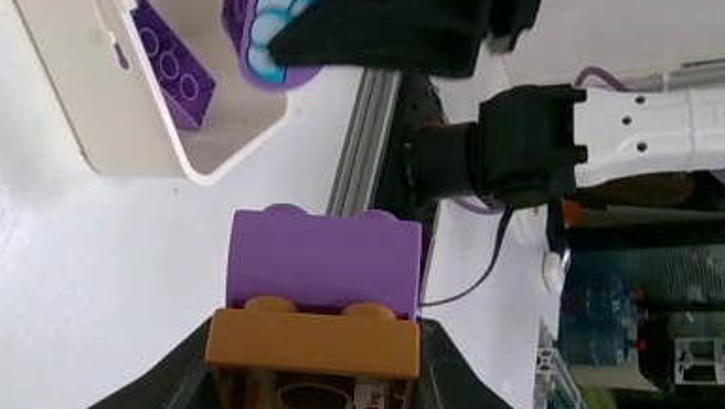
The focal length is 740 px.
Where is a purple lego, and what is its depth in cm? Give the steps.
Position in the image: (289, 253)
Endpoints: (229, 254), (419, 266)
Span in the image = sqrt((419 - 229)^2 + (266 - 254)^2) = 190 px
True span ≈ 3.1 cm
Distance = focal length * true span / span in the image = 740 * 3.1 / 190 = 12.1 cm
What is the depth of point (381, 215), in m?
0.127
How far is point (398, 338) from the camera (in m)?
0.113
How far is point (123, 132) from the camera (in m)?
0.314
